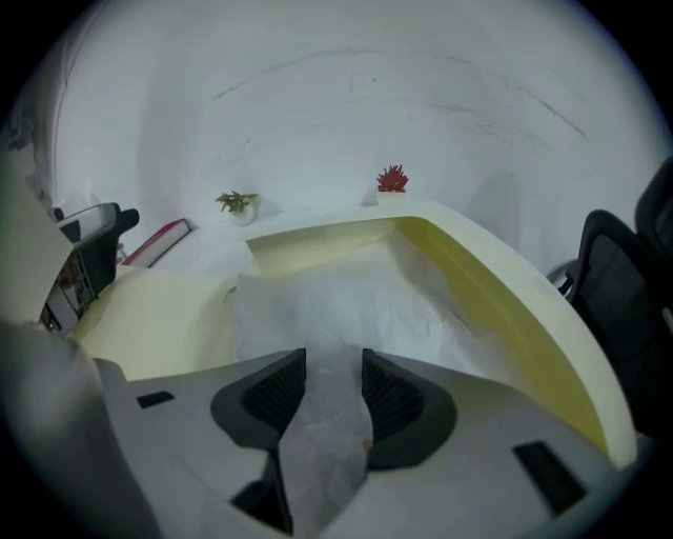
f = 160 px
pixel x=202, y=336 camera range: 13 cm
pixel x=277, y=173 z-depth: 30 cm
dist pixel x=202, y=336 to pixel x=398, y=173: 35 cm
